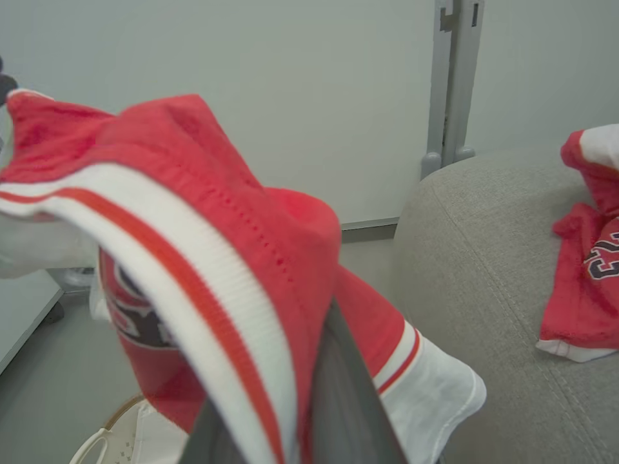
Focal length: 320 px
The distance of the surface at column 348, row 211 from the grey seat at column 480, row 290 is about 19.0 in.
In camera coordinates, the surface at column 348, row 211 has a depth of 29.4 in.
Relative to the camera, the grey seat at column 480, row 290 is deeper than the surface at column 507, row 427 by 2.3 in.
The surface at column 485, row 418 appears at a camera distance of 9.4 in.
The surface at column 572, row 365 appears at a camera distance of 7.8 in.
